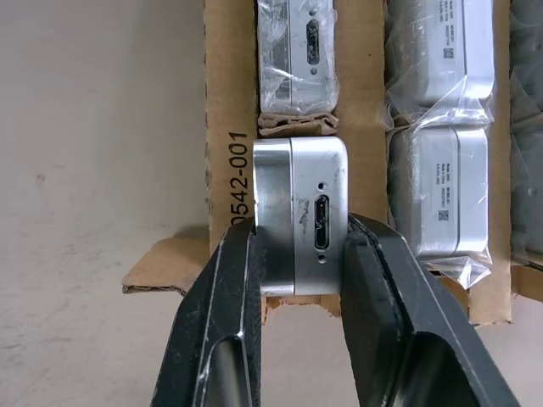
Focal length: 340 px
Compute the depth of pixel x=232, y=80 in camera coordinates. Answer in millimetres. 112
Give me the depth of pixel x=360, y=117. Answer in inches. 4.4
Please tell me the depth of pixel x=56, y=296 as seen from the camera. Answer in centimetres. 14.8
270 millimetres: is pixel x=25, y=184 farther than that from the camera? no
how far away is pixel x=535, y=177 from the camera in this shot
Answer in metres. 0.111
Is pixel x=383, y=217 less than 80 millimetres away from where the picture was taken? no
